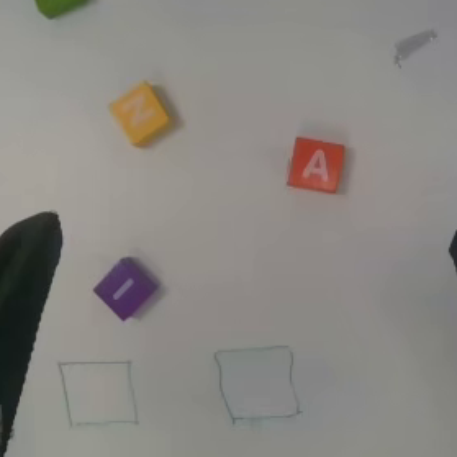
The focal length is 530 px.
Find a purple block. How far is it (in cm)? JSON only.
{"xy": [125, 289], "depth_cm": 34.4}
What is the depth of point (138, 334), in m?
0.362
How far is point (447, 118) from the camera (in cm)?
32.3
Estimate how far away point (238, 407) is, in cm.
35.6
